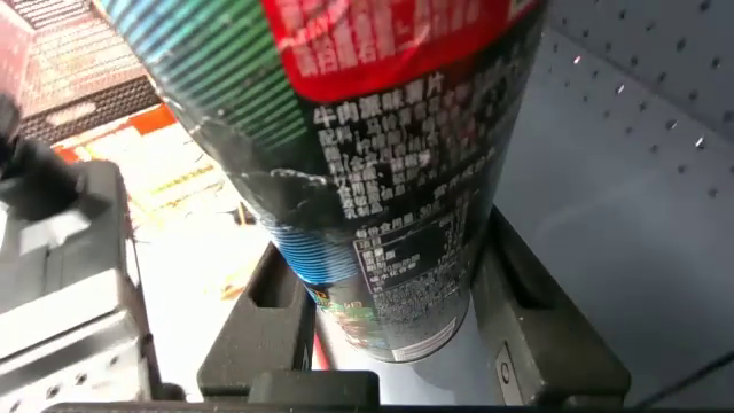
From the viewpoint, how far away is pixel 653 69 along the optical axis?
0.286 m

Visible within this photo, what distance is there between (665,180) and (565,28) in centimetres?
16.1

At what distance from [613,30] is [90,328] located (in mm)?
548

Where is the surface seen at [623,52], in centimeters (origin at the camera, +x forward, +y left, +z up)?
(30.2, -20.7, 12.5)

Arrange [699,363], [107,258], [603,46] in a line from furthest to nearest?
[107,258]
[603,46]
[699,363]

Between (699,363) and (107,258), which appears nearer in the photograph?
(699,363)

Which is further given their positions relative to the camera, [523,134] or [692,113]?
[523,134]

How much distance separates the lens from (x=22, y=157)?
15.54 inches

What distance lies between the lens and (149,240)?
49.88 inches

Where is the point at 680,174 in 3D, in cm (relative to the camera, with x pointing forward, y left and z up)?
(29.2, -24.5, 2.4)

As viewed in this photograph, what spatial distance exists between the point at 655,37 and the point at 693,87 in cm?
4.6

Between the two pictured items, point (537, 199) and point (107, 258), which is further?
point (107, 258)

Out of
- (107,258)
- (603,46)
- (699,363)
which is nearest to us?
(699,363)

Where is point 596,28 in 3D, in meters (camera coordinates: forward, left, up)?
(0.316, -0.194, 0.151)

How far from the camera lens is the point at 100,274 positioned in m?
0.397

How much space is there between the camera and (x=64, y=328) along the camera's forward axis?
363 millimetres

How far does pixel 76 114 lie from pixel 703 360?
0.805 m

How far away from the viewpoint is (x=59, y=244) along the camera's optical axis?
0.428 meters

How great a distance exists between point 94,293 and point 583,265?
457mm

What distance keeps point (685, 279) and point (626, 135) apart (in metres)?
0.127

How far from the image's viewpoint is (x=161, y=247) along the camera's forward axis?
4.089ft

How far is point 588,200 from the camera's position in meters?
0.311

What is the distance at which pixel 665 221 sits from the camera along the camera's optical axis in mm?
291
